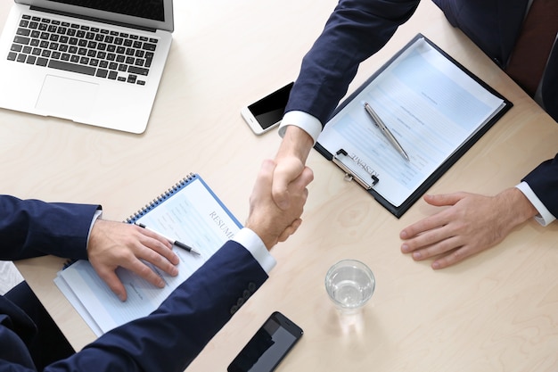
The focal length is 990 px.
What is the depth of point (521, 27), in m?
1.754
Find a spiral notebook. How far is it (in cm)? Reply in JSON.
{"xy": [163, 218], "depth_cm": 163.5}
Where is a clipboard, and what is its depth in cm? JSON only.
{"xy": [437, 172], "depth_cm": 167.2}
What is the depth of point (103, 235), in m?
1.605
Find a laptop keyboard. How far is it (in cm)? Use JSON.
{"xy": [83, 49], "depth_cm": 175.7}
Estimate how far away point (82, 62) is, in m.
1.750
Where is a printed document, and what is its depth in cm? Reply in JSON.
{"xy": [411, 118], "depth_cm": 171.2}
